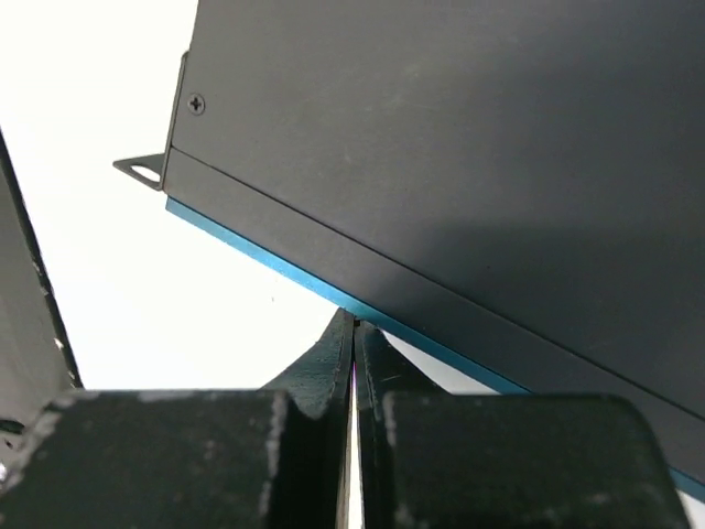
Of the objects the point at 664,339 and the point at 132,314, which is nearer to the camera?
the point at 664,339

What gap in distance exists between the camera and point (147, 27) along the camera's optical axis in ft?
0.52

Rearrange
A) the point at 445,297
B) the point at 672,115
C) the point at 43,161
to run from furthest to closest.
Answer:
the point at 43,161 → the point at 445,297 → the point at 672,115

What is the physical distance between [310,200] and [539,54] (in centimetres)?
6.4

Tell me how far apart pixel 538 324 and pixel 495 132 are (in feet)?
0.16

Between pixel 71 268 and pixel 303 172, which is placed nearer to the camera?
pixel 303 172

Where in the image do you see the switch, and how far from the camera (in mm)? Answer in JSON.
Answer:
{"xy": [497, 164], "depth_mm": 98}

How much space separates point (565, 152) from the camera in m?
0.09

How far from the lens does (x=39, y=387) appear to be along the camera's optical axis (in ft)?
0.86

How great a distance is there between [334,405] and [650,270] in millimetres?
75

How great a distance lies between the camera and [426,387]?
0.08m

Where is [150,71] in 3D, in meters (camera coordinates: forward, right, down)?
(0.163, -0.079, -0.075)

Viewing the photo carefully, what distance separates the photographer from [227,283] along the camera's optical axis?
0.611ft

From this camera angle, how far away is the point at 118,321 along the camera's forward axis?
0.22 meters

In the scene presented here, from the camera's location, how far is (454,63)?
3.75 inches

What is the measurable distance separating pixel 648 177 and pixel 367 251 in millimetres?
66

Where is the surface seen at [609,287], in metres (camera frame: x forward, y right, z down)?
(0.098, 0.058, 0.005)

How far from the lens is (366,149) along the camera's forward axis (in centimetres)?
10.8

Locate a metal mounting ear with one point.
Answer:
(141,169)
